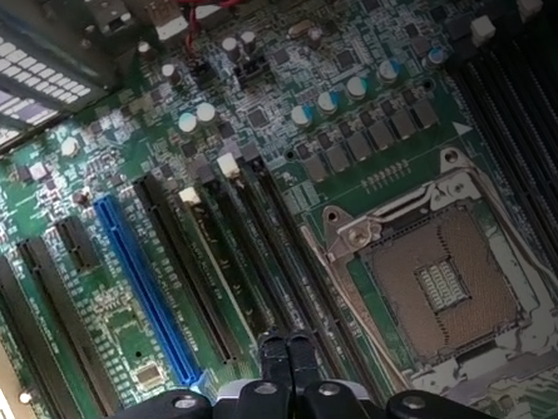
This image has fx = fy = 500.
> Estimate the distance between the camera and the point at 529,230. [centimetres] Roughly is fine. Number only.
21
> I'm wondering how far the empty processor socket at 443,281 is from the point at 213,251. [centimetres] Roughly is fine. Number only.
10
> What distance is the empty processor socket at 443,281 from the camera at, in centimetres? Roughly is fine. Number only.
22
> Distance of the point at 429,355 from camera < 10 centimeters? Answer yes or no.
no
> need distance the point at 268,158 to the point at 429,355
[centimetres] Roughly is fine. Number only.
11
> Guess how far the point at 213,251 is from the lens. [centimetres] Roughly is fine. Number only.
22
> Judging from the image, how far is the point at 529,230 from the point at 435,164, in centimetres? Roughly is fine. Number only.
5
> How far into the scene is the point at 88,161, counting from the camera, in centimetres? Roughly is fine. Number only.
22
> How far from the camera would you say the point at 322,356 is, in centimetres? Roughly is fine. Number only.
21
